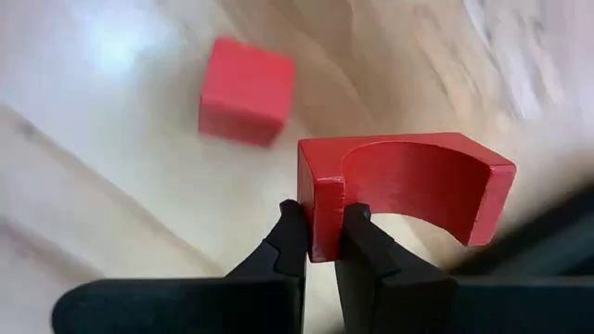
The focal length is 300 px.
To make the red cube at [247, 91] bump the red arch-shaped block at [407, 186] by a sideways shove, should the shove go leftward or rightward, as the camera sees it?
rightward
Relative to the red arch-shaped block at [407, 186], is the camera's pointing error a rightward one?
no
